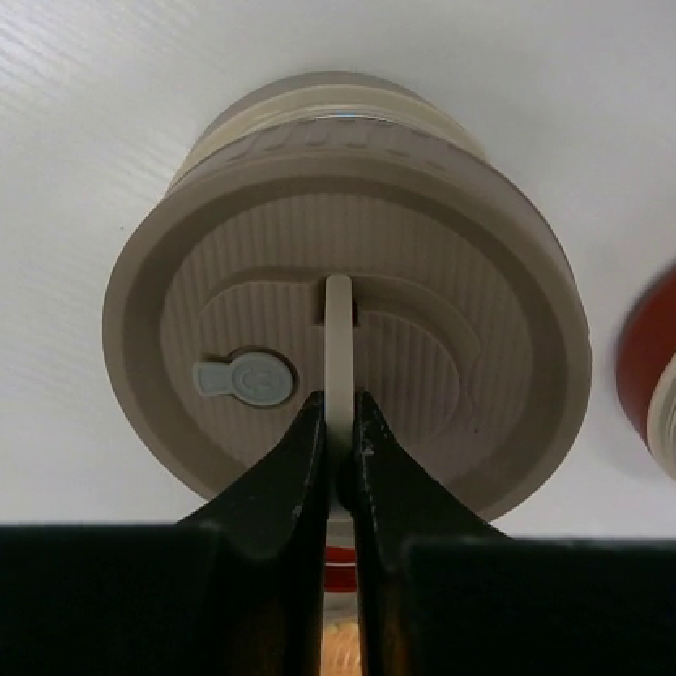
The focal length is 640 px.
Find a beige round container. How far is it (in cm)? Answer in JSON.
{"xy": [328, 174], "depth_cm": 12.6}
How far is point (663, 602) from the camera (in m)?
0.032
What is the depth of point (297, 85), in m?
0.195
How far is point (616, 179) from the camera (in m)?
0.242
